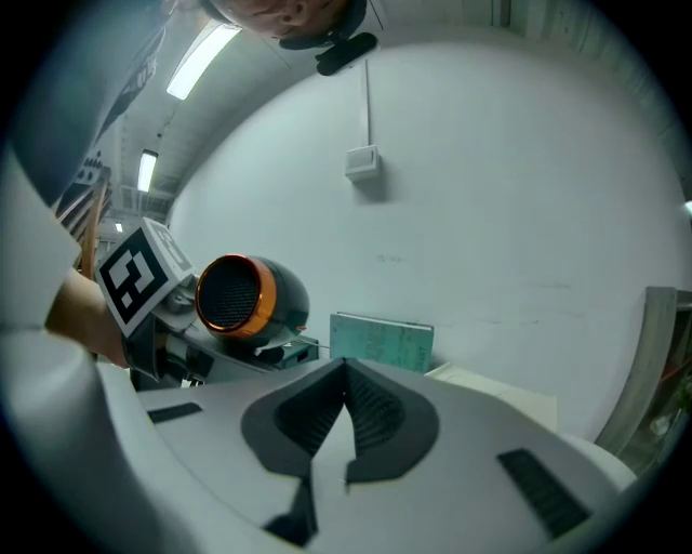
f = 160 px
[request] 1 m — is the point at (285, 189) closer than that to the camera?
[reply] Yep
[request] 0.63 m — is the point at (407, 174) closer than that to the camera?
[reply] Yep
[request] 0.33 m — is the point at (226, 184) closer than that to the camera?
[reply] Nope
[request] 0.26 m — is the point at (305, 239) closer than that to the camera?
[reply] Nope
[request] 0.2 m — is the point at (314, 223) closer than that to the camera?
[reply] Nope
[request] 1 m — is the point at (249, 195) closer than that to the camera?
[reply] Yep
